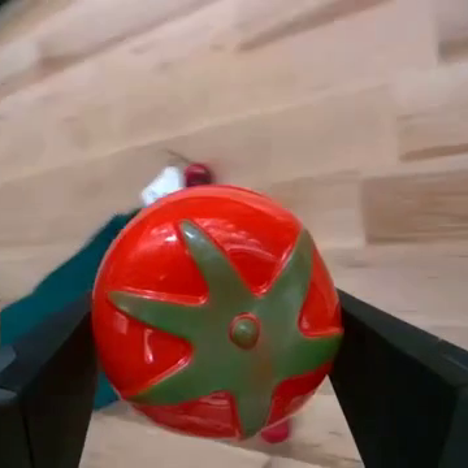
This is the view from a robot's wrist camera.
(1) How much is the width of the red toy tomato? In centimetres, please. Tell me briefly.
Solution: It's about 5.0 centimetres across.
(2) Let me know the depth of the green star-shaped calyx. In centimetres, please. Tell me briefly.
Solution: Looks like 7.6 centimetres.
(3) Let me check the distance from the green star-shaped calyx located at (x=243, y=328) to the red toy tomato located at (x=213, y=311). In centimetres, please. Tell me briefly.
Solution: Around 0.6 centimetres.
